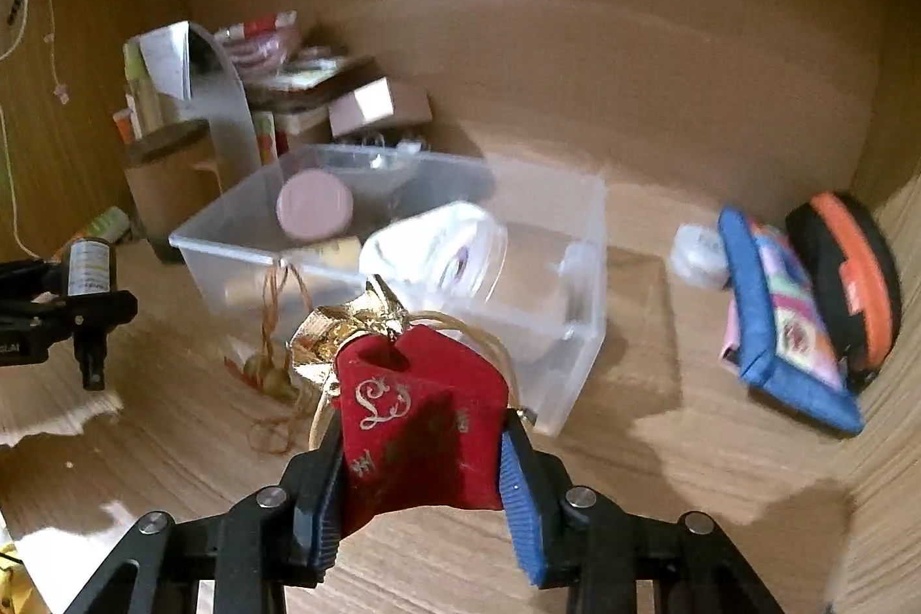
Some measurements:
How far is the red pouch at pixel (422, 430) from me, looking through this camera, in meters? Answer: That's 0.098 meters.
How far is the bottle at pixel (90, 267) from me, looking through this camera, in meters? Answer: That's 0.172 meters.
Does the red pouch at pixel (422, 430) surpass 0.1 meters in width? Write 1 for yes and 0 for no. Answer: 0
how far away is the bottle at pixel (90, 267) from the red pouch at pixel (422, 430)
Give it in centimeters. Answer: Estimated: 21.1 centimeters.
